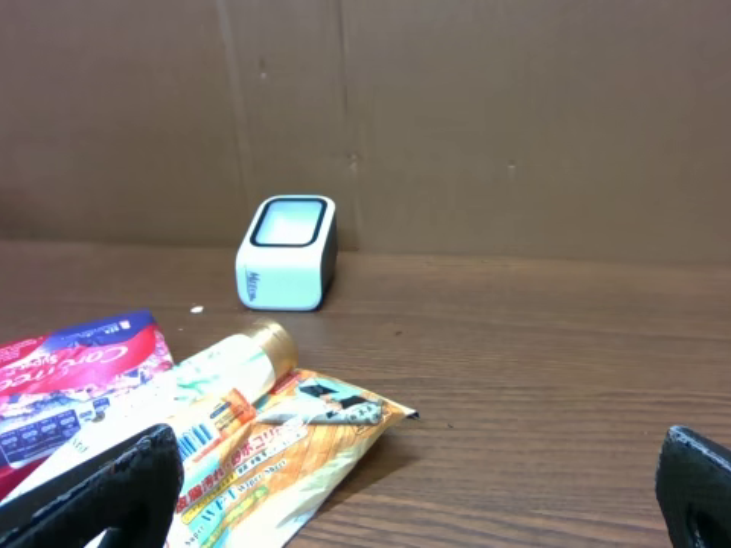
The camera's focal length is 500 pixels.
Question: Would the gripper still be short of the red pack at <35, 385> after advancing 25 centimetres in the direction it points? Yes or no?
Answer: No

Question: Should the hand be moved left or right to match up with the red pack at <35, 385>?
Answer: left

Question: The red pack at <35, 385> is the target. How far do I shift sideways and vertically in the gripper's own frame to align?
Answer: Left: 24.6 centimetres, then down: 12.7 centimetres

